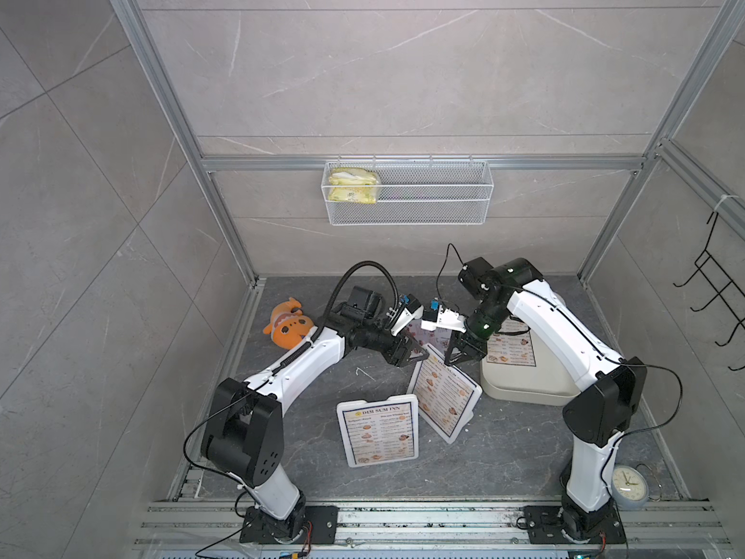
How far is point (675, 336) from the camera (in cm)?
86.5
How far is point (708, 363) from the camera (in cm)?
79.3
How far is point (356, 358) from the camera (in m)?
1.028
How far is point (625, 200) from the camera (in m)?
1.020
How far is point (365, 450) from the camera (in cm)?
79.8
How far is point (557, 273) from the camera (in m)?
1.266
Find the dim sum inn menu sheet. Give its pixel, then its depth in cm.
(384, 433), 76.7 cm
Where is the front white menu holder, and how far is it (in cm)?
(378, 432), 76.5 cm
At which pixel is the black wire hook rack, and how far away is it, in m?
(706, 262), 0.773 m
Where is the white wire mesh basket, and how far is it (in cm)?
(356, 193), 88.5 cm
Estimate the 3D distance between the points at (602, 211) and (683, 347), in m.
0.451
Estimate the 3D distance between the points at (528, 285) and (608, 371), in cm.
17.2
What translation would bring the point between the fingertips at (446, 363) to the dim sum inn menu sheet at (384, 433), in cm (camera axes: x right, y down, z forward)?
-13.6, 15.3, 0.3
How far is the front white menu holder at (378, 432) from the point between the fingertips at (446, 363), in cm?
21.1
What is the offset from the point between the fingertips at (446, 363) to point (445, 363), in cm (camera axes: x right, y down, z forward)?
-0.3, -0.3, -0.9
